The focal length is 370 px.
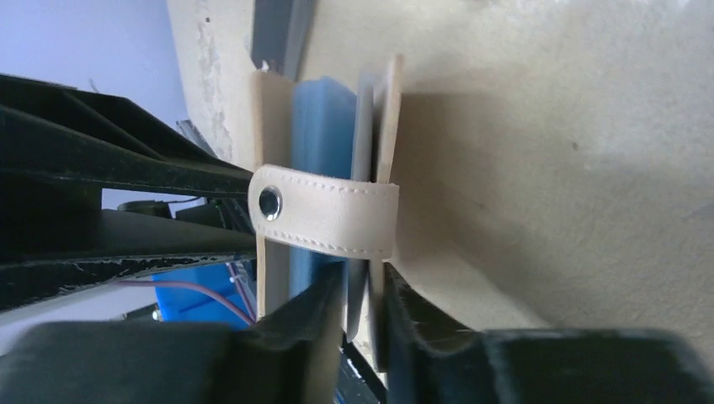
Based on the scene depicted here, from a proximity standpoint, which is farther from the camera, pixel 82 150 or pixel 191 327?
pixel 82 150

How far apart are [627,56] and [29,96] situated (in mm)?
178

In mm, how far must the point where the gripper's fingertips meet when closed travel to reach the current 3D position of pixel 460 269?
45

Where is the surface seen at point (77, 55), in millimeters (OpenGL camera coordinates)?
(-440, 234, -555)

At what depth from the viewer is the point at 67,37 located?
0.539 m

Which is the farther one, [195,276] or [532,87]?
[195,276]

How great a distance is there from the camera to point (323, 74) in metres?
0.211

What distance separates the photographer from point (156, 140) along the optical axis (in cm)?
14.3

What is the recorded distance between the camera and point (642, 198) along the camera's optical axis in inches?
3.69

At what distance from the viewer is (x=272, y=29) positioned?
0.228 m

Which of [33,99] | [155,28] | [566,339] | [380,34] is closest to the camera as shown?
[566,339]

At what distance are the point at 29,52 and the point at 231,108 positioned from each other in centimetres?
38.5

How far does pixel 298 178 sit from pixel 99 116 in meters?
0.079

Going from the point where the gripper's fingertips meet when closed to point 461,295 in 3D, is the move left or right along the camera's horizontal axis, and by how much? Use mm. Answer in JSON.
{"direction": "right", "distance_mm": 45}

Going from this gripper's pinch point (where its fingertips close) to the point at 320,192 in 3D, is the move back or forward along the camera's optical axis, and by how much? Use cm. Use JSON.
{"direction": "back", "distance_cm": 4.1}

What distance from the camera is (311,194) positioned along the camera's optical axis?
108mm

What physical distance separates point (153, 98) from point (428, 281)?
25.84 inches

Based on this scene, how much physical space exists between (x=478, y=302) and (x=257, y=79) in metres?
0.122

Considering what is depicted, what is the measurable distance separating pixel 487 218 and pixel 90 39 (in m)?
0.679

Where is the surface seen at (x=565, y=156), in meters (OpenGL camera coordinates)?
(0.060, 0.015, -0.108)

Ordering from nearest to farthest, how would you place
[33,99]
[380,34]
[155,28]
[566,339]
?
1. [566,339]
2. [33,99]
3. [380,34]
4. [155,28]

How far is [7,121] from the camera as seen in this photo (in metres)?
0.093

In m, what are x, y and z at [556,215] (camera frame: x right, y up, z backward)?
(0.061, -0.003, -0.115)

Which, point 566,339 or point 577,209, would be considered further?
point 577,209

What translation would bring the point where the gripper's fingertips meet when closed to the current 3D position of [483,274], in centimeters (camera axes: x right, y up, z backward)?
(5.0, -0.1, 0.0)

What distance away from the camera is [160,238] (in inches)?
4.99

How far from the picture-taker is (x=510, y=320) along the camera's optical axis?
14.2cm
